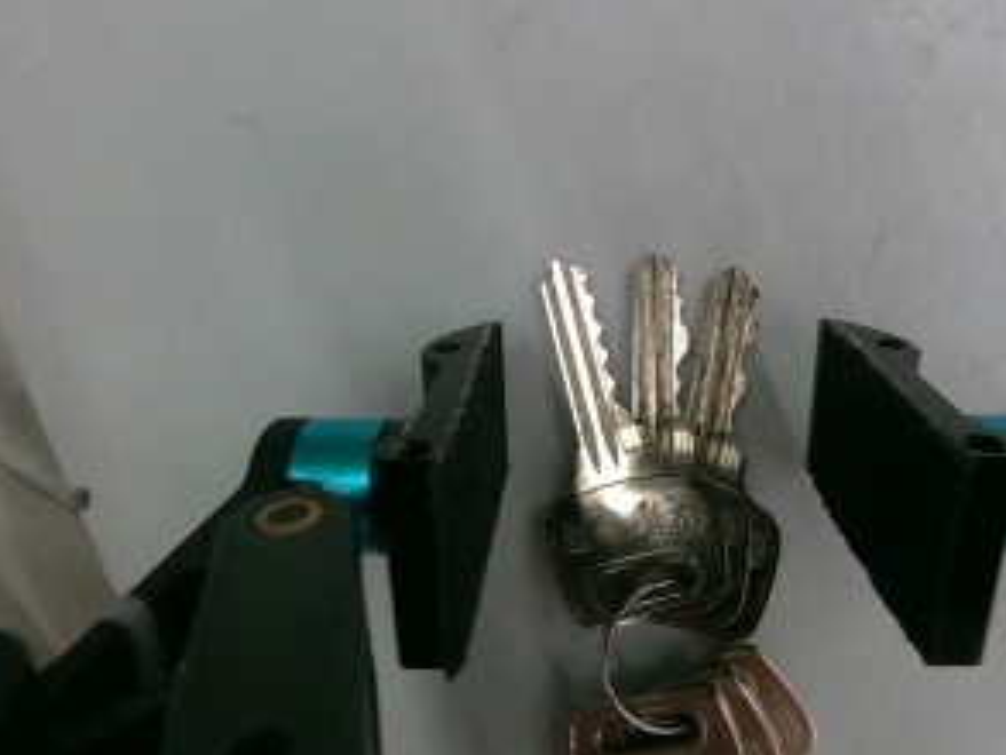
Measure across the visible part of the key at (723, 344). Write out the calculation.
True size ≈ 3.0 cm
Opposite edges: (713, 473), (729, 271)
Apparent size = √((729 - 713)² + (473 - 271)²) = 203 px
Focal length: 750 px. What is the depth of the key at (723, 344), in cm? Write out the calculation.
Distance = focal length · true size / apparent size = 750 · 3.0 / 203 = 11.1 cm
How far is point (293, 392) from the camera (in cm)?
11.1
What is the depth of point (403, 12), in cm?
11.5
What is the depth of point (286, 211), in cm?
11.3
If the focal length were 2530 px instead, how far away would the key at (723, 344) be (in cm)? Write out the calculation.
Distance = focal length · true size / apparent size = 2530 · 3.0 / 203 = 37.4 cm
